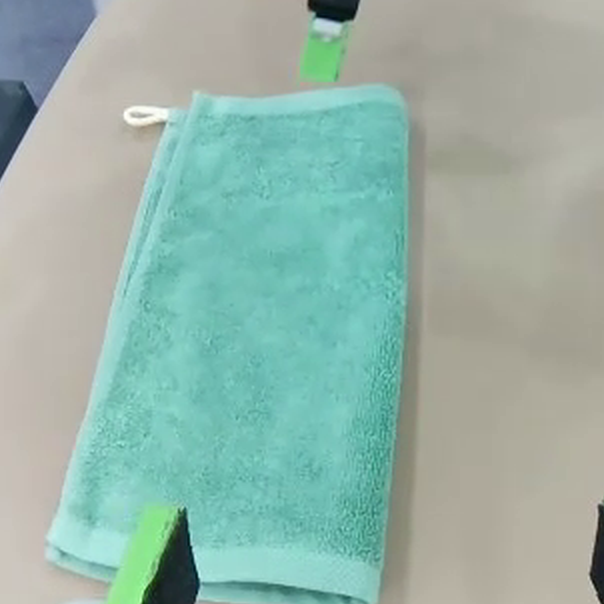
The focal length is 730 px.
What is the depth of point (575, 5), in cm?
64.1
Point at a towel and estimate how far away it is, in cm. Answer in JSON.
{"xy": [257, 369], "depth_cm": 39.0}
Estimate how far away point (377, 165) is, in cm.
47.5
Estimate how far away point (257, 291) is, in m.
0.42
